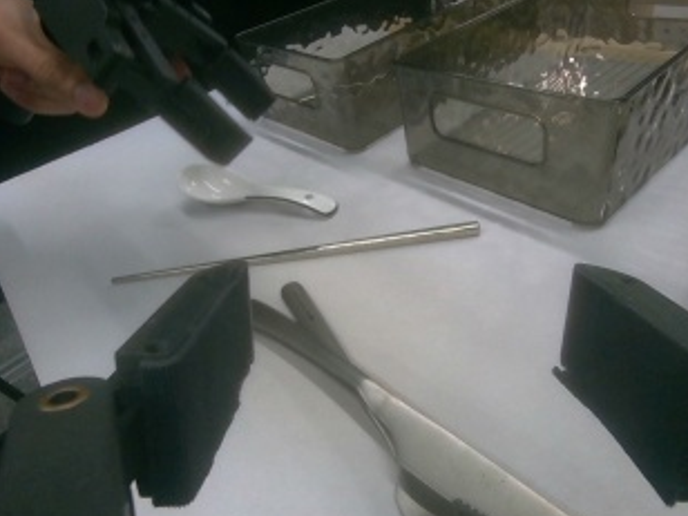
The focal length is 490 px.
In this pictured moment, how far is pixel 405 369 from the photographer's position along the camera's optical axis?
228mm

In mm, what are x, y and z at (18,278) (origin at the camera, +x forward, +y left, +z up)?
(358, 234, -15)

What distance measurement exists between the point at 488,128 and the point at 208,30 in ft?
0.563

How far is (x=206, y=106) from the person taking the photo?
0.760ft

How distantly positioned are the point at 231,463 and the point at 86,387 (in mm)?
160

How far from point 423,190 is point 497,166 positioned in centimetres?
5.6

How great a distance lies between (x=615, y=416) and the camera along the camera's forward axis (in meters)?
0.084

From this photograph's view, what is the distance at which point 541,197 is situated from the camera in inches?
11.13

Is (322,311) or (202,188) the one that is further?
(202,188)

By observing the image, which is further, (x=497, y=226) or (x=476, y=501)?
(x=497, y=226)

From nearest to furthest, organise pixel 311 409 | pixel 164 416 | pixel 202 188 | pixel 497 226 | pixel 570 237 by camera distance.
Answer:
pixel 164 416 < pixel 311 409 < pixel 570 237 < pixel 497 226 < pixel 202 188

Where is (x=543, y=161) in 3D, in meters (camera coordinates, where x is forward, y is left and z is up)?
(0.266, -0.112, 0.054)

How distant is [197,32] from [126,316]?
6.79 inches

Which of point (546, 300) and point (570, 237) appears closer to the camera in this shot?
point (546, 300)

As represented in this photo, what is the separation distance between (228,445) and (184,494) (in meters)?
0.158

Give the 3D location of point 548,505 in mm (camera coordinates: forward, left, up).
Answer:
(169, -73, -88)

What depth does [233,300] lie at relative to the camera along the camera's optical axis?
3.44 inches

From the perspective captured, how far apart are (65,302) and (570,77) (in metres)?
0.436

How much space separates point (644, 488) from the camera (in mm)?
167

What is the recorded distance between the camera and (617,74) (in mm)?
406

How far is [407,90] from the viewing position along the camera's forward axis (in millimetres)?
320

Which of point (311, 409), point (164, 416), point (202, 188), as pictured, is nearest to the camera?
point (164, 416)

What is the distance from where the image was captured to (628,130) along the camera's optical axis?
23.7cm
